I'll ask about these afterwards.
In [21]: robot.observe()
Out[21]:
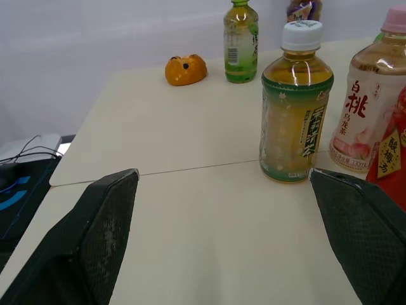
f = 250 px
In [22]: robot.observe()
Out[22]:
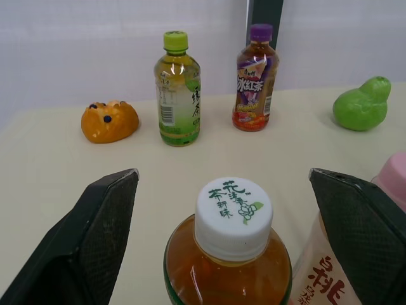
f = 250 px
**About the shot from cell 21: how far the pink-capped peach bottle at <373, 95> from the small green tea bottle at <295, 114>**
about 7.6 cm

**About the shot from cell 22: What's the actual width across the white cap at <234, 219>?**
about 2.7 cm

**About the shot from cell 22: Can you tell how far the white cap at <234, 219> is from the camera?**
about 8.6 cm

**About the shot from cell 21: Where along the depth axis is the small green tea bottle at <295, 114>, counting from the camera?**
about 21.4 cm

